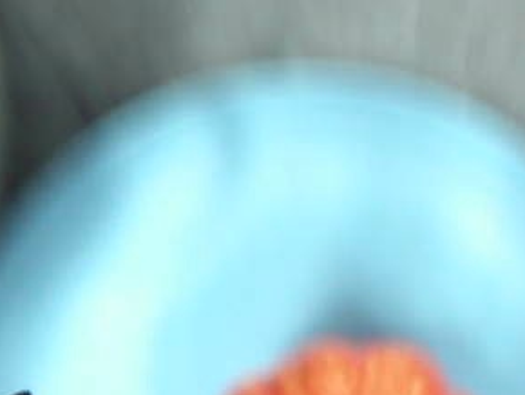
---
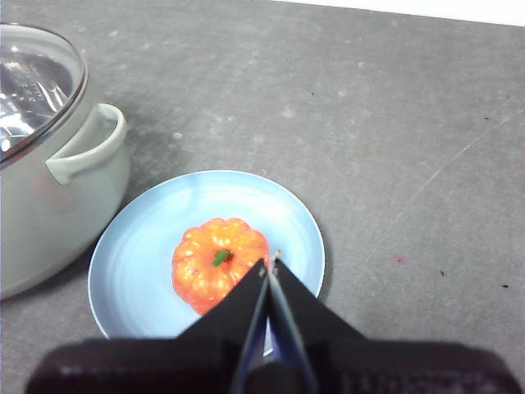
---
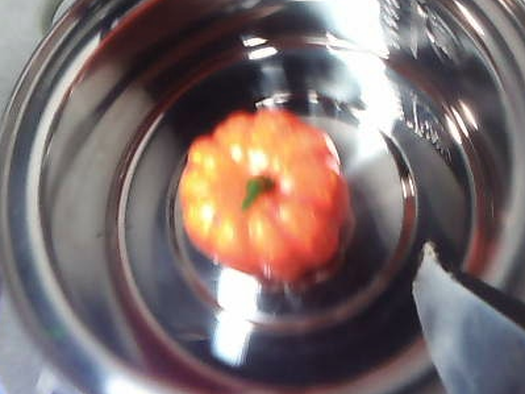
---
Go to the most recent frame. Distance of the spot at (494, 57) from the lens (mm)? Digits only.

248

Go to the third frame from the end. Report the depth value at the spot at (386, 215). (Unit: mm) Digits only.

249

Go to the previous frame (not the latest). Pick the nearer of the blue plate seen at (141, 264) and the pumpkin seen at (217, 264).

pumpkin

